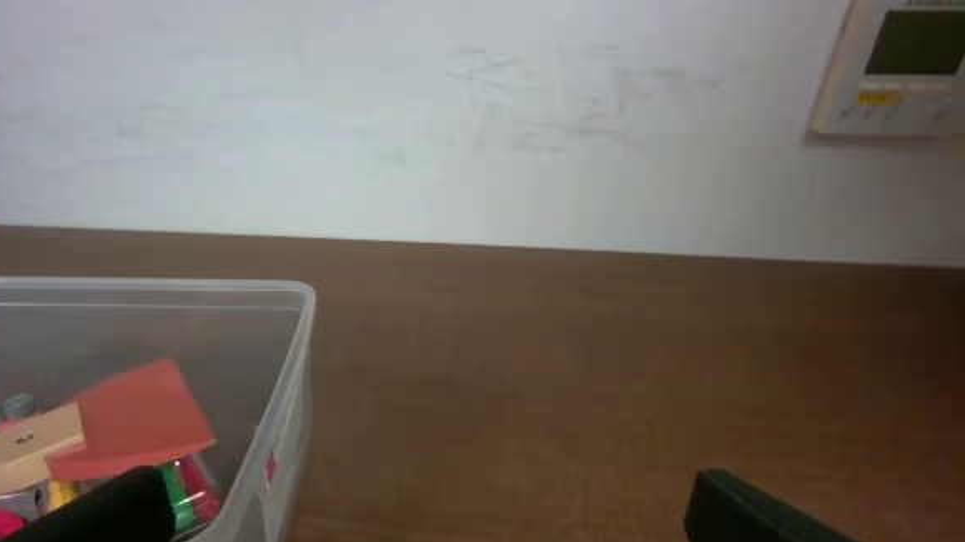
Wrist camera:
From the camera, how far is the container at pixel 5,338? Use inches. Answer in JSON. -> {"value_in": 13.1}
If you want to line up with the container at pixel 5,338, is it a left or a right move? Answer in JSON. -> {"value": "left"}
